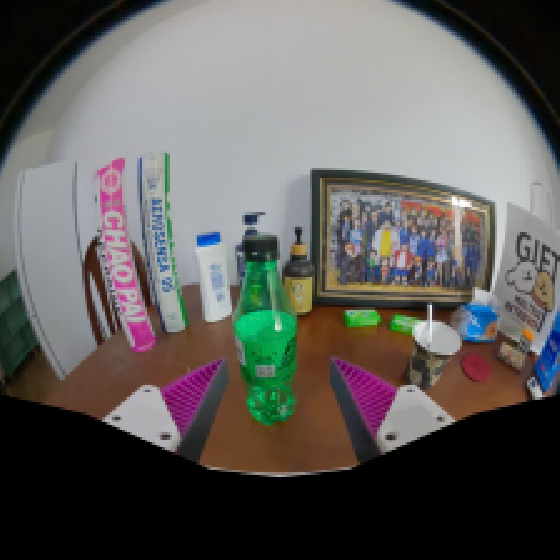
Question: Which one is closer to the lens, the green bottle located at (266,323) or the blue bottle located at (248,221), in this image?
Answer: green bottle

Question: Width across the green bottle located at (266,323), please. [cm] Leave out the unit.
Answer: 5.6

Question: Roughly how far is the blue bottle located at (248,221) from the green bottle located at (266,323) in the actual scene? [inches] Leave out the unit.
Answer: 12.6

